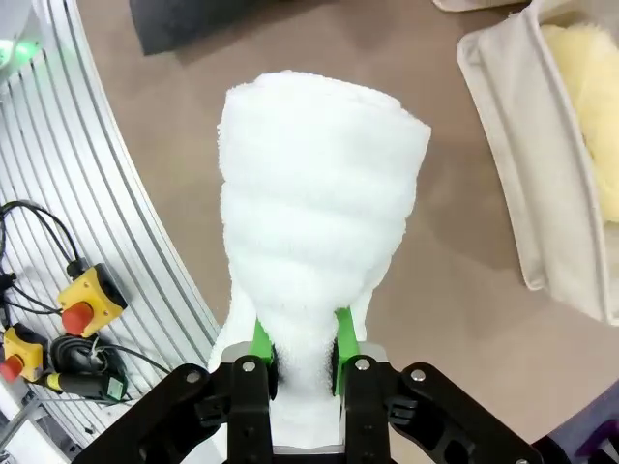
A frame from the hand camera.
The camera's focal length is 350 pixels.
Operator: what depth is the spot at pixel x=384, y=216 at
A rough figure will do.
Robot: 114 mm.
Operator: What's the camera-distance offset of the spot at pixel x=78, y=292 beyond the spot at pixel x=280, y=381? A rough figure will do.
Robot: 282 mm.
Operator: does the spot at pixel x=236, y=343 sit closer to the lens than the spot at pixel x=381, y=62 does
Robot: Yes.
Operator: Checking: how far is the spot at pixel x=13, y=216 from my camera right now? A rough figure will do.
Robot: 431 mm.
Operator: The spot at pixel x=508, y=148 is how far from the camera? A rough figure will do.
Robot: 285 mm.
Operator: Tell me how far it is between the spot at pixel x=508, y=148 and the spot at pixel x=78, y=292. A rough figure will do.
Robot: 546 mm.
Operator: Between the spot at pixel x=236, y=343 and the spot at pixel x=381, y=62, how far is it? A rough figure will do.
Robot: 268 mm.
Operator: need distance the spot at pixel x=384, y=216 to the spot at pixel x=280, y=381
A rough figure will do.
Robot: 73 mm.
